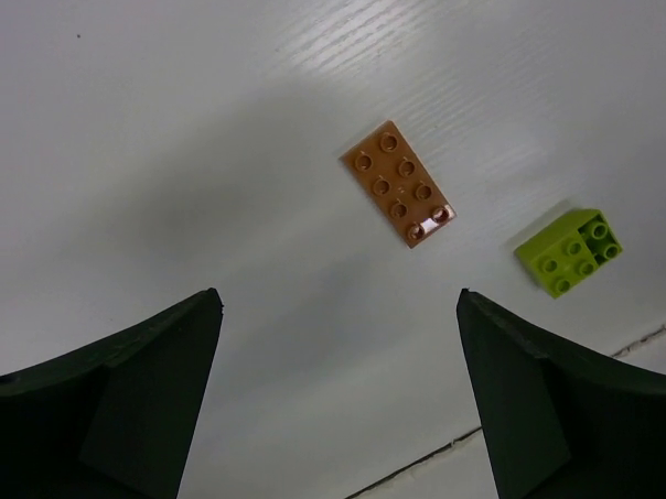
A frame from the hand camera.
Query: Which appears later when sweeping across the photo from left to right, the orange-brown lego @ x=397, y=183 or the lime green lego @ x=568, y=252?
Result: the lime green lego
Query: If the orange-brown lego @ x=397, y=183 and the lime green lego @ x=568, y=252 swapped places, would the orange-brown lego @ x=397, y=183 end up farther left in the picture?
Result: no
